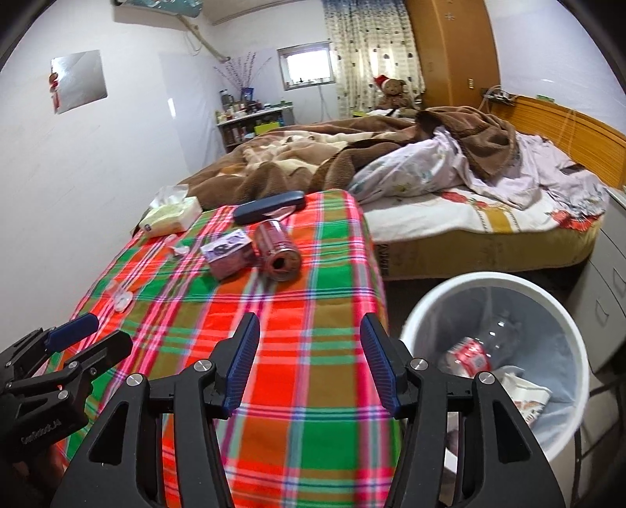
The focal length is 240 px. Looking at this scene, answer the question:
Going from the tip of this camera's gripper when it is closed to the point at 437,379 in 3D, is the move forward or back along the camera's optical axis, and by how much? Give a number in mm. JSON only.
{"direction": "back", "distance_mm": 64}

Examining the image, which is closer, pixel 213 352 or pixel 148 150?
pixel 213 352

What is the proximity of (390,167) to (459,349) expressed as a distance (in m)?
0.521

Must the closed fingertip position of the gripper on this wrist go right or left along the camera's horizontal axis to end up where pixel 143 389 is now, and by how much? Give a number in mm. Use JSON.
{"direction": "left", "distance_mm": 55}

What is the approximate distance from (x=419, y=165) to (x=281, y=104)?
220.2cm

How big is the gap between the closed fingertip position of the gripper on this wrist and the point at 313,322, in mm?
117

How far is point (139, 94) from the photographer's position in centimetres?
103.1

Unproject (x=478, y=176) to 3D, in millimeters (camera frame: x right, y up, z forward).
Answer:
(608, 291, 657)

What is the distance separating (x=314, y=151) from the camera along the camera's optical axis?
2.691 feet

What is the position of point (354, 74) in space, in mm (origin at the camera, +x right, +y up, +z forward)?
(488, 1888, 1901)

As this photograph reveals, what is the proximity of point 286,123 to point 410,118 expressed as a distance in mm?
1221

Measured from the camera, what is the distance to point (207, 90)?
1803 mm

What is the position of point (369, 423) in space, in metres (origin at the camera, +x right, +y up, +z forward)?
(0.049, -0.129, 0.151)

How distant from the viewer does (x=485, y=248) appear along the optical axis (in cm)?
52.1

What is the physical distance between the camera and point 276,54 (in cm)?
187.7

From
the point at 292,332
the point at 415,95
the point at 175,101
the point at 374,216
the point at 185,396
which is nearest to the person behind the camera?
the point at 185,396

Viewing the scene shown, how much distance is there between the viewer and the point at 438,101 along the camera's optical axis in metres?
1.584

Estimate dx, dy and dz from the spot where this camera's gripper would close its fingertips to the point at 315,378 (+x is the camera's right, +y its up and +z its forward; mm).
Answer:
(6, -69, 64)

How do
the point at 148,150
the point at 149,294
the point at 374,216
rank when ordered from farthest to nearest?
the point at 148,150 → the point at 374,216 → the point at 149,294

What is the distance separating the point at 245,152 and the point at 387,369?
41.74 inches

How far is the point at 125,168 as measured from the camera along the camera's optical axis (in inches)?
42.21

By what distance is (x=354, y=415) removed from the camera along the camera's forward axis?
160 mm

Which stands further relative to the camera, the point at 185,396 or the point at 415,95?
the point at 415,95

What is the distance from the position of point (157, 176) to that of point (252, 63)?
172.3cm

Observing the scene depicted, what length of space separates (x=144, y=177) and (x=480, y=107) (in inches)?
98.07

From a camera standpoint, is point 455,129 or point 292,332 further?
point 455,129

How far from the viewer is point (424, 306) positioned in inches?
8.67
